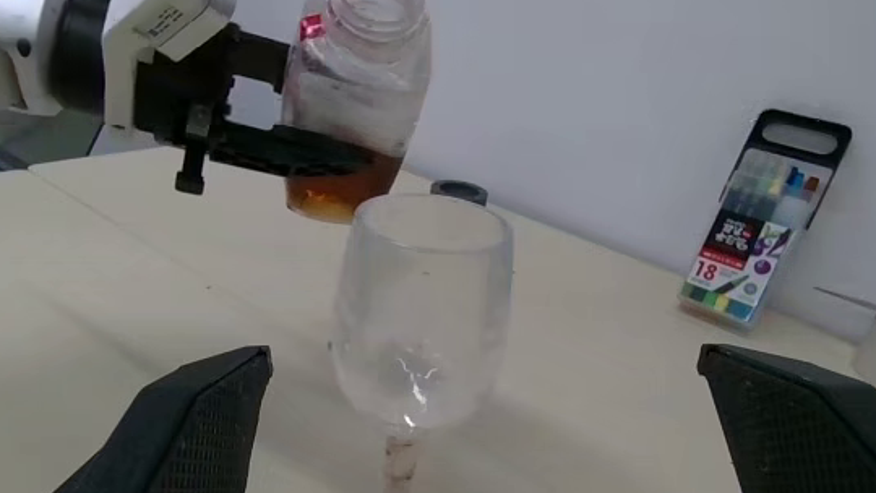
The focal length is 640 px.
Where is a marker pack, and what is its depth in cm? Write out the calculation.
Location: (760, 219)
Edge pixels: (717, 316), (808, 116)
Size in the image = √((808 − 717)² + (316 − 116)²) = 220 px
Physical size ≈ 19.3 cm
Depth = focal length × physical size ÷ size in the image = 640 × 19.3 ÷ 220 = 56.1 cm
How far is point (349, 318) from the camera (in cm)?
22.6
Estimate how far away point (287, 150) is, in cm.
27.7
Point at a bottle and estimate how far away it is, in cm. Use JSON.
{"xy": [354, 86], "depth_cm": 25.7}
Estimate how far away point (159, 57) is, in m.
0.239
